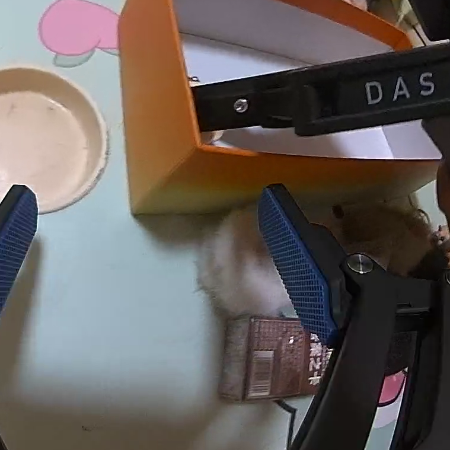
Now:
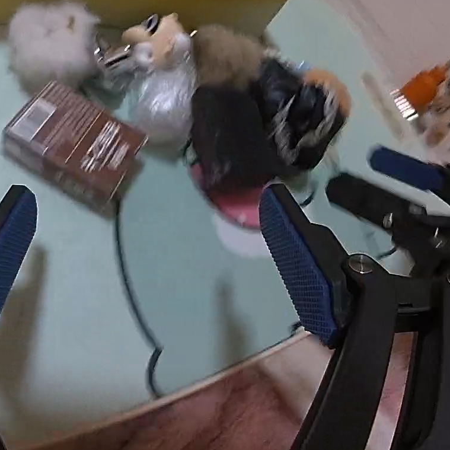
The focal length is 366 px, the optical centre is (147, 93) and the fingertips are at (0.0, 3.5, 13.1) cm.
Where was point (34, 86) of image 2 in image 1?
[232, 314]
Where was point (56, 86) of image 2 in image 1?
[266, 325]
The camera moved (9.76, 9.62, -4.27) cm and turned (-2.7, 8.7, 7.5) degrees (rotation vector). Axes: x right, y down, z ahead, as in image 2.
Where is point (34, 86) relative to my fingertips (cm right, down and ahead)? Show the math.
Match in image 1: (232, 314)
Lens distortion: too large to triangulate
Depth by eye ≈ 18.4 cm
Right of the camera ≈ -5.9 cm
Down from the camera ≈ -0.4 cm
From the fingertips = (right, down, depth) - fingertips = (-5.9, -0.4, 18.4) - (0.0, 3.5, 13.1) = (-5.9, -3.9, 5.3) cm
Is that point where the fingertips would close? no
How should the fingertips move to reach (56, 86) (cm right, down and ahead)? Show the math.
Match in image 1: (266, 325)
Lens distortion: too large to triangulate
Depth by eye ≈ 17.2 cm
Right of the camera = (x - centre x) · depth / focal length = (56 - 147) · 17.2 / 366 = -4.3 cm
Down from the camera = (y - centre y) · depth / focal length = (86 - 93) · 17.2 / 366 = -0.3 cm
From the fingertips = (right, down, depth) - fingertips = (-4.3, -0.3, 17.2) - (0.0, 3.5, 13.1) = (-4.3, -3.8, 4.1) cm
Is that point where the fingertips would close? no
